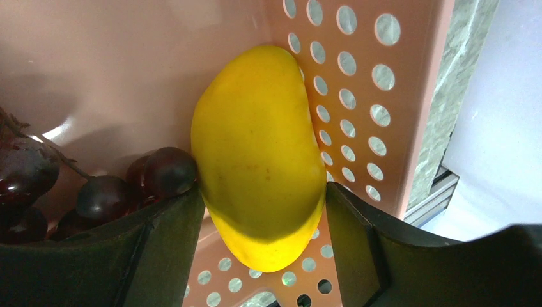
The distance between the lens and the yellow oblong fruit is 0.112 m.
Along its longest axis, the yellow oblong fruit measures 0.107 m.
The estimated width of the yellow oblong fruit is 0.056 m.
